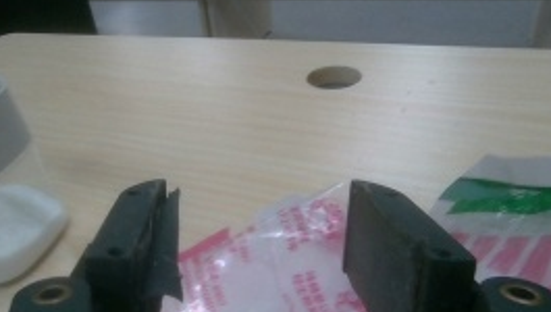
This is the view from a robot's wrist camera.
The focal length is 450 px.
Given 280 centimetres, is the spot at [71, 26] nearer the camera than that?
yes
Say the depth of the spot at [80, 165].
34.7 centimetres from the camera.
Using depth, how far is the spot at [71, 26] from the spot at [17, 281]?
124.1 centimetres
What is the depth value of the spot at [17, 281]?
25.1 centimetres, roughly.
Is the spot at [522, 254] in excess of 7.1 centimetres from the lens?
yes
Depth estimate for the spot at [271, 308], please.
It's roughly 17.6 centimetres from the lens.
